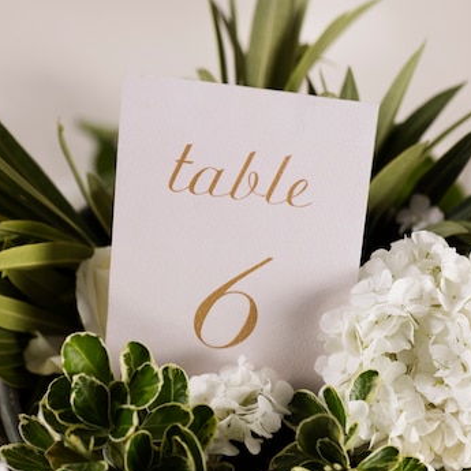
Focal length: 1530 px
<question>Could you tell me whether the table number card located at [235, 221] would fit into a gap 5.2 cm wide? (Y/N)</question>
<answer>N</answer>
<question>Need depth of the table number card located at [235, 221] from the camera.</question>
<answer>73.5 cm</answer>
